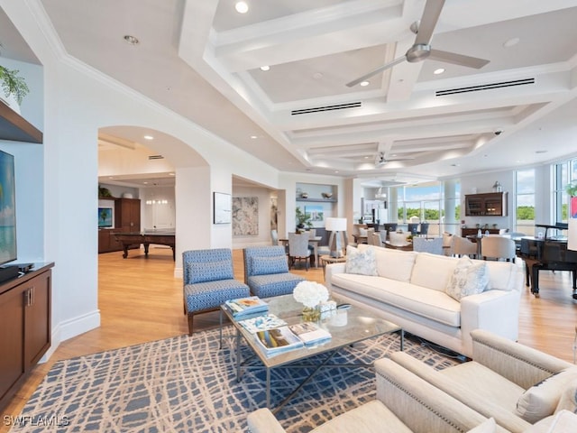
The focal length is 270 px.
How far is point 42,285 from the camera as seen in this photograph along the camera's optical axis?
7.79 ft

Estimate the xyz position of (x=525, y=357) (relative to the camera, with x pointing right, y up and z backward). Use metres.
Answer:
(1.26, -0.75, -1.43)

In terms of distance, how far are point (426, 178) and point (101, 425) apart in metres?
12.3

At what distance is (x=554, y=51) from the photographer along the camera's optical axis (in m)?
3.05

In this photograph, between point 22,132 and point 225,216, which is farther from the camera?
point 225,216

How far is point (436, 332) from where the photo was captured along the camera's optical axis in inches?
103

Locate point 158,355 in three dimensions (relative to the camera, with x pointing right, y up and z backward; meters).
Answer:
(-1.26, -1.35, -2.61)

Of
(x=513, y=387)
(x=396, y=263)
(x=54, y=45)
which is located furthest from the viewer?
(x=396, y=263)

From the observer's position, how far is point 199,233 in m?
5.69

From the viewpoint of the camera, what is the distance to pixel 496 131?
16.1ft

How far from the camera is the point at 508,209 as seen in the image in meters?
9.24

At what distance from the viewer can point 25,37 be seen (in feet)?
7.26

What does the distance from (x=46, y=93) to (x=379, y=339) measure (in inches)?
164

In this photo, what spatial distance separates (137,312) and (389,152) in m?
6.63

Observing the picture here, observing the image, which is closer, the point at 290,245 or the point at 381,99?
the point at 381,99

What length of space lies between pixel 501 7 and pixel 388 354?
10.1 ft

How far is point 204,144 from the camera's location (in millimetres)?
5355

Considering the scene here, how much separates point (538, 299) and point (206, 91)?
5.99 m

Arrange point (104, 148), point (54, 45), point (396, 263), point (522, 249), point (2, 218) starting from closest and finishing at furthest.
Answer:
point (2, 218) < point (54, 45) < point (396, 263) < point (522, 249) < point (104, 148)

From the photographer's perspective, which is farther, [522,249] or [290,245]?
[290,245]

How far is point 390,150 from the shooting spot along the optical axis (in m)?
7.07

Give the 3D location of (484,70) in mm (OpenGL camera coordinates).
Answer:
(2508, 1862, -3438)

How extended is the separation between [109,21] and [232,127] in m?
2.83
